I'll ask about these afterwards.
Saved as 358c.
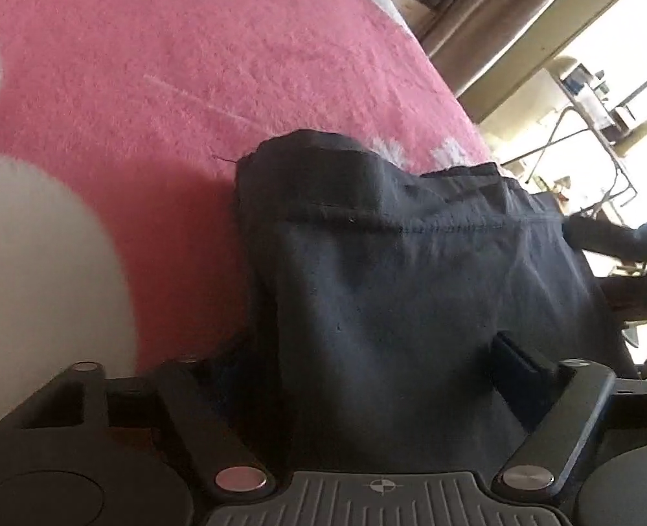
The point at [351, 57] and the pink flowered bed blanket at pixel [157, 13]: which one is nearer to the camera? pink flowered bed blanket at pixel [157, 13]
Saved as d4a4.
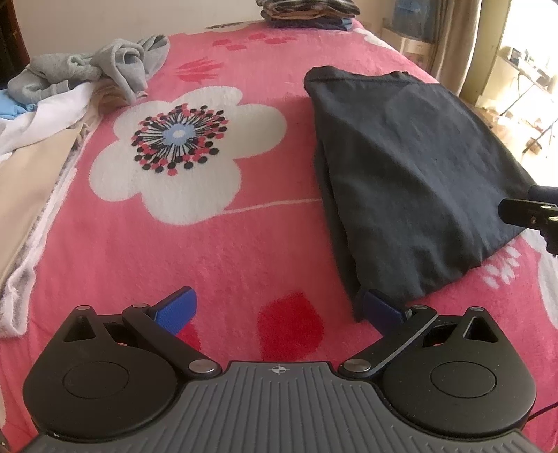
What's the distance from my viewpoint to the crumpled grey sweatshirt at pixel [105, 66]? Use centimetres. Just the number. 24.5
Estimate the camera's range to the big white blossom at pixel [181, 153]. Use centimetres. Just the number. 26.1
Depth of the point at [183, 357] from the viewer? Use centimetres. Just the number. 6.5
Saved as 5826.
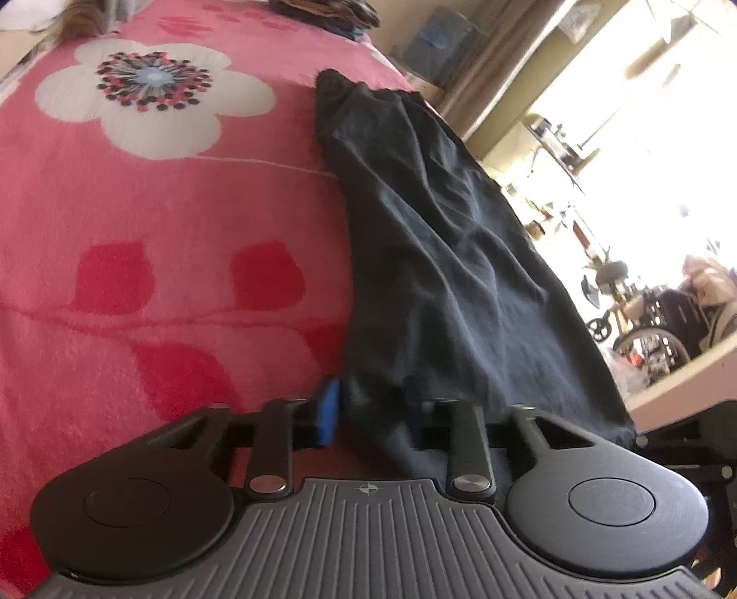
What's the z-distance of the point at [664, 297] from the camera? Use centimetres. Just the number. 117.6
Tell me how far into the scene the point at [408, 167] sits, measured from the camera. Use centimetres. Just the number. 25.1
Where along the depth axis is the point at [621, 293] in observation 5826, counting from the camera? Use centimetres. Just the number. 149.7
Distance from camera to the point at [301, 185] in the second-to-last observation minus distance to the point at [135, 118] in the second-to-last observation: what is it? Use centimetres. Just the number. -7.1
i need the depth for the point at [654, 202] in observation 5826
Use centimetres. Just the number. 187.0
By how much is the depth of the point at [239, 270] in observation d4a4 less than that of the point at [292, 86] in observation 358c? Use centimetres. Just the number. 5.3
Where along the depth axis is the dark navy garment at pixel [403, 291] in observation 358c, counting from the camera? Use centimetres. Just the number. 13.0
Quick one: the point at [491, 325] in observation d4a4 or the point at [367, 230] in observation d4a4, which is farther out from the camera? point at [367, 230] in observation d4a4
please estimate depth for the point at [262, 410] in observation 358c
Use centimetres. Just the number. 11.3
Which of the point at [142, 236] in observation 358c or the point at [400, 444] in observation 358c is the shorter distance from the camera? point at [400, 444] in observation 358c
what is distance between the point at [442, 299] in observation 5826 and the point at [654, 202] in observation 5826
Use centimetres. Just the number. 280.6
